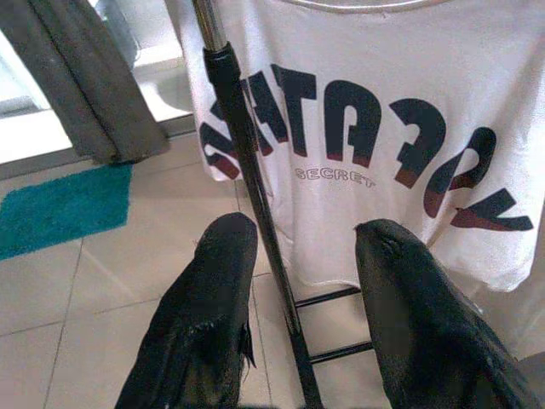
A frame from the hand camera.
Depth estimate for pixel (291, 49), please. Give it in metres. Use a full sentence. Pixel (291, 49) has a depth from the camera of 0.338 m.
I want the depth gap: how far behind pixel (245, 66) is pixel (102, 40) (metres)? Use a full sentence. The distance from the camera to pixel (102, 40) exceeds that to pixel (245, 66) by 0.583 m.
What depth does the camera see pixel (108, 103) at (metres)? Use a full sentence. From the viewpoint of this photo, pixel (108, 103) is 1.069 m away.
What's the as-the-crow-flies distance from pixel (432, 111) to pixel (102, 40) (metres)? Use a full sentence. Measured in 3D, the distance from pixel (432, 111) to pixel (102, 40) is 0.979 m.
